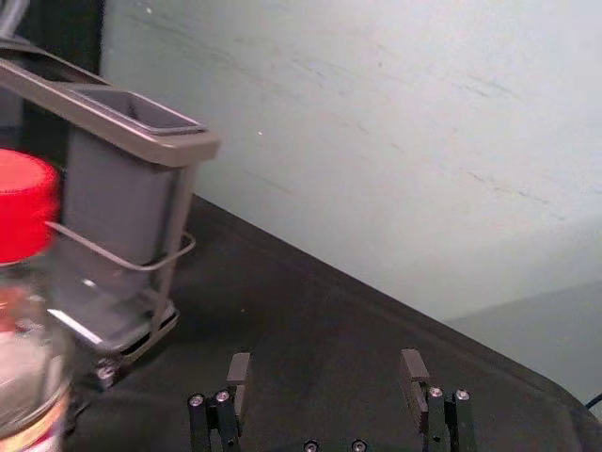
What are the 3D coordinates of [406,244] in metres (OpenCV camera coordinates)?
(0.214, 0.035, 0.745)

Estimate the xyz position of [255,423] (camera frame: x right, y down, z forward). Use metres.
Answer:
(-0.033, 0.142, 0.266)

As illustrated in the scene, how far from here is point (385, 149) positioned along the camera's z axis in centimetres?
69.8

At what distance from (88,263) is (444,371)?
33.6cm

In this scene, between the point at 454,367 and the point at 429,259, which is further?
the point at 429,259

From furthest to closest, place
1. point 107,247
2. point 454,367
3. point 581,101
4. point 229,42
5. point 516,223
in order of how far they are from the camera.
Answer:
point 229,42, point 516,223, point 581,101, point 454,367, point 107,247

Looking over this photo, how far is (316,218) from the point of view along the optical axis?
79.7 centimetres

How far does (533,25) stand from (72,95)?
2.117 feet

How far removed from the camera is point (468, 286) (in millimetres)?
730

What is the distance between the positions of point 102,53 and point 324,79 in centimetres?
55.0

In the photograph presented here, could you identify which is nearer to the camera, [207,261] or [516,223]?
[207,261]

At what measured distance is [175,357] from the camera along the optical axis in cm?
28.0

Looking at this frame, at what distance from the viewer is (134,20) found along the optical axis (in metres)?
0.797

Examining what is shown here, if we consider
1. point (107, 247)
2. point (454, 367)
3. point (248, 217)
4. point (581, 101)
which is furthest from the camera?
point (248, 217)

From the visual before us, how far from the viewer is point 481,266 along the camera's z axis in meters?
0.709

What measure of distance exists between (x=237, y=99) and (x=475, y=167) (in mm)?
484

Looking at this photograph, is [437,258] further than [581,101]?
Yes

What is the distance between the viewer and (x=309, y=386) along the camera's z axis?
306mm

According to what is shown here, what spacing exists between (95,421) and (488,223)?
667 mm

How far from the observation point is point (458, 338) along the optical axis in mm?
416

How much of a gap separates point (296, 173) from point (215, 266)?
434 millimetres

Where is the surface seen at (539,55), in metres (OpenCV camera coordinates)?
(0.371, -0.267, 0.570)

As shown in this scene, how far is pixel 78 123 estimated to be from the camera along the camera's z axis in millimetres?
195
